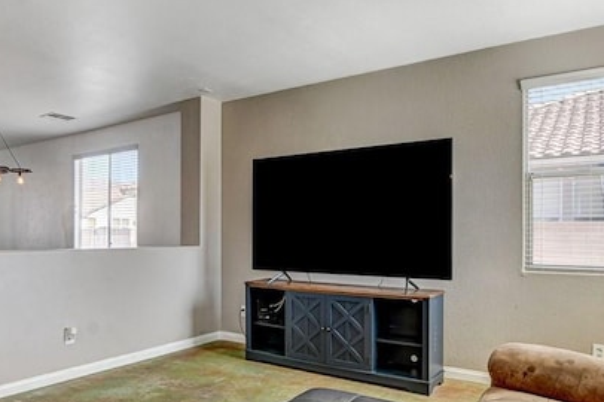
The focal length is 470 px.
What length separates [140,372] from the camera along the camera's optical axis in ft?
12.7

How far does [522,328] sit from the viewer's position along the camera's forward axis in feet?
11.9

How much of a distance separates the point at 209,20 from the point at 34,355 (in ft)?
9.41

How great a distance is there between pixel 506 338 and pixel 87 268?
350 centimetres

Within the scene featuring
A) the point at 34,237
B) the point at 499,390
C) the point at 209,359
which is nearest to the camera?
the point at 499,390

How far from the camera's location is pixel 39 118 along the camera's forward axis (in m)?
5.97

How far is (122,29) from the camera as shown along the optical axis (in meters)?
3.41

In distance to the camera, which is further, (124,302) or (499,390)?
(124,302)

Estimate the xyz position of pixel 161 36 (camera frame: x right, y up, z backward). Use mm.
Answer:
(-1058, 1216, -3551)

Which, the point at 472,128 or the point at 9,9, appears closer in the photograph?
the point at 9,9

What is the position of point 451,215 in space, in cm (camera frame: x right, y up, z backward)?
(116, -12, -377)

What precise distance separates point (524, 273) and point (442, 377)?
1031mm

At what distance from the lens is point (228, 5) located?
122 inches

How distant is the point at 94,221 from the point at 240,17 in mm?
4403

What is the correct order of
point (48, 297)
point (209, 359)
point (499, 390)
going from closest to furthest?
point (499, 390) < point (48, 297) < point (209, 359)

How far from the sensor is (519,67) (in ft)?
12.4

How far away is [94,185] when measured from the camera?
6595mm

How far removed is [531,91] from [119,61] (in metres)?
3.33

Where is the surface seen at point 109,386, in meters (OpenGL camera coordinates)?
(-1.52, -1.46, -3.50)

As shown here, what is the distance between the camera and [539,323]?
3.56 meters

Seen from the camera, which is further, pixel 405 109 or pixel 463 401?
pixel 405 109

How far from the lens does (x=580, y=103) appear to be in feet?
11.8

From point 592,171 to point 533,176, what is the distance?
37 cm
